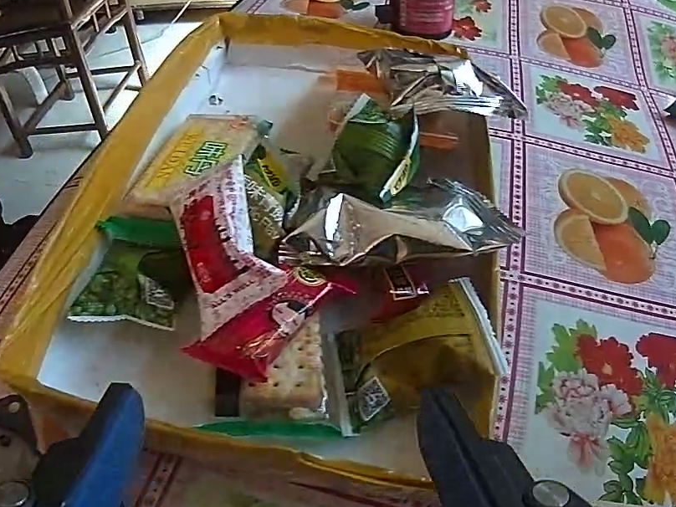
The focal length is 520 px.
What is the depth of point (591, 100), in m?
0.34
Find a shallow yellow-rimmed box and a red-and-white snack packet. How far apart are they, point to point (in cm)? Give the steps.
Shallow yellow-rimmed box: pixel (265, 67), depth ≈ 36.6 cm
Red-and-white snack packet: pixel (255, 304), depth ≈ 19.2 cm
Difference in the image plane ≈ 15.9 cm
Depth difference = 36.6 - 19.2 = 17.4 cm
Distance = √(difference in the image plane² + depth difference²) = √(15.9² + 17.4²) = 23.6 cm
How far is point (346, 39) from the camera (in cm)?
34.5
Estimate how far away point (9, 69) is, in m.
1.41
